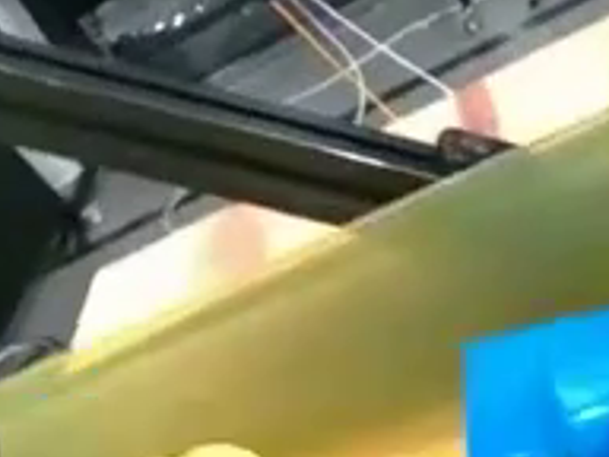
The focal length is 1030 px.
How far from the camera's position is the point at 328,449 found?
27.1cm

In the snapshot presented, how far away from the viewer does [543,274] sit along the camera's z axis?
0.24 meters

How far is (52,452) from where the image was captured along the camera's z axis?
286 millimetres

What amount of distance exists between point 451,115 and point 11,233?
2266mm

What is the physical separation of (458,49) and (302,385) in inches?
101.24

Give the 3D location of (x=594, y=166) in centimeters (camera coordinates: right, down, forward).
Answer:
(6.4, -1.4, 23.2)

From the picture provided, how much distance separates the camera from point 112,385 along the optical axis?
0.911 ft

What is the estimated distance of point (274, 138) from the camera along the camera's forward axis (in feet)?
0.82

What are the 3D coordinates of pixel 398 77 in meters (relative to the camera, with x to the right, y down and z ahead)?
(0.242, -0.390, 2.717)

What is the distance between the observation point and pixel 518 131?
38.6cm

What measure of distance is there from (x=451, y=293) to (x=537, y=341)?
3.4cm

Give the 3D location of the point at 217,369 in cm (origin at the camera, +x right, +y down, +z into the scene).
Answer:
(-2.3, 3.7, 26.9)

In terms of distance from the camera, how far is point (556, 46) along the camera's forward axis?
42.5cm

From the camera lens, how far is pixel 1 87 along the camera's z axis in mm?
243

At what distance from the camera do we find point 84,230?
2830mm

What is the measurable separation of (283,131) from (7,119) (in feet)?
0.22
